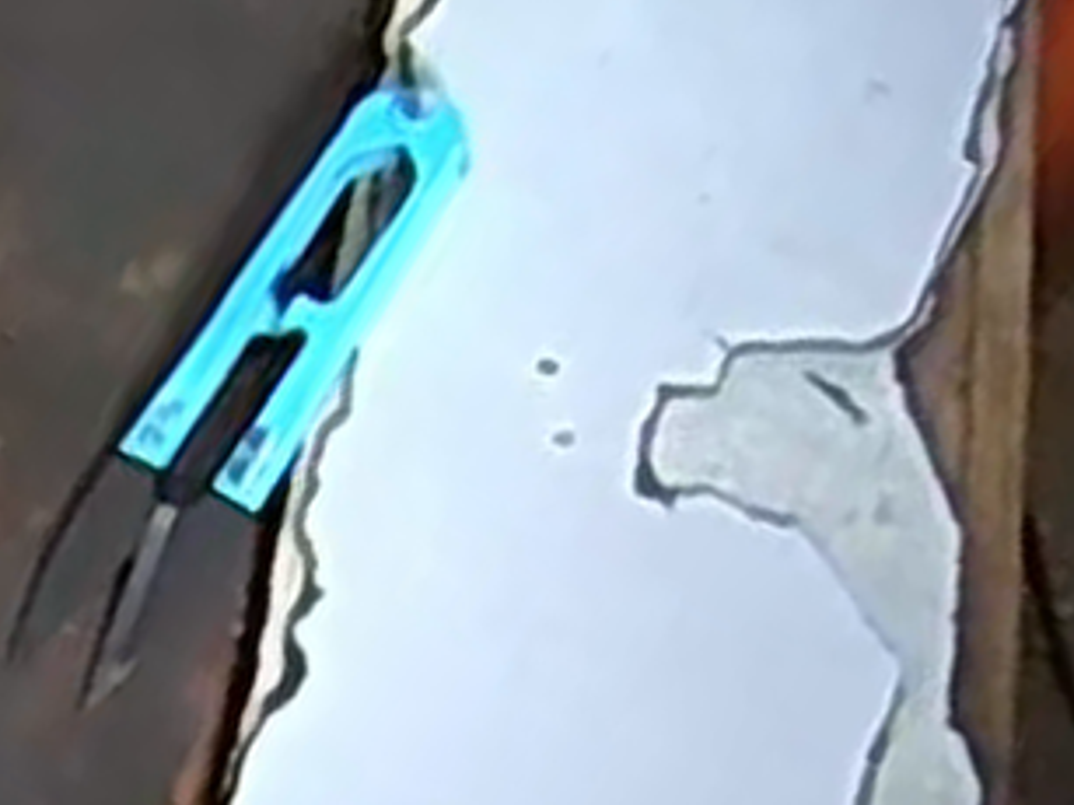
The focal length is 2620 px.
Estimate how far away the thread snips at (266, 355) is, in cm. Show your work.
Opposite edges: (438, 89), (17, 663)
Real size: about 10.2 cm
Size in pixels = sqrt((438 - 17)^2 + (663 - 89)^2) = 712 px
Distance from the camera = focal length * real size / size in pixels = 2620 * 10.2 / 712 = 37.5 cm
